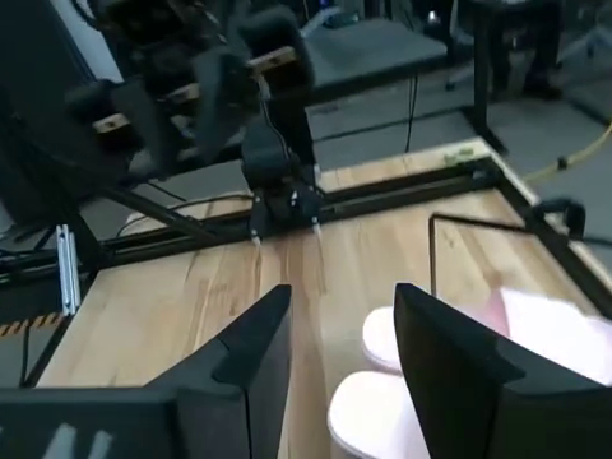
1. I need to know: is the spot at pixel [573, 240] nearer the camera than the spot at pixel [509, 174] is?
yes
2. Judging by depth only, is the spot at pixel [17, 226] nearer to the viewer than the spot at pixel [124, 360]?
no
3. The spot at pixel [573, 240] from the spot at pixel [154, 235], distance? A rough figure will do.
690 mm
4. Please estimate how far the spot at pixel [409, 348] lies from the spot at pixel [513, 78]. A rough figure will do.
3553 mm
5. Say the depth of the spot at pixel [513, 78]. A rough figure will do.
3076 mm
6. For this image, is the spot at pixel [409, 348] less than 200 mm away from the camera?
yes
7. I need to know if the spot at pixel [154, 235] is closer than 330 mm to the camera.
no
